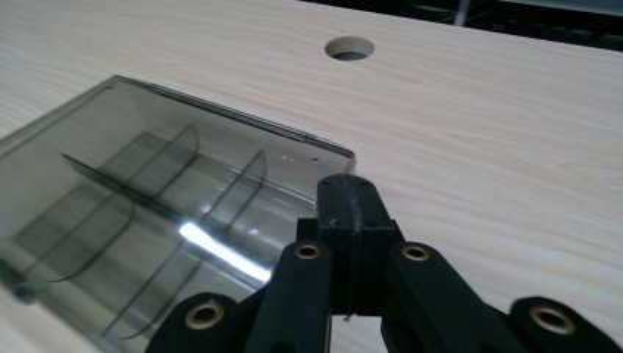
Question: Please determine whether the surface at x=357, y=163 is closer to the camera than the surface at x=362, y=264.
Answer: no

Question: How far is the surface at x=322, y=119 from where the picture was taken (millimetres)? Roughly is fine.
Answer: roughly 254mm

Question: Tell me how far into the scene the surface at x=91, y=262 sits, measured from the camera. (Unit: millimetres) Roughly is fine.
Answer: roughly 187mm

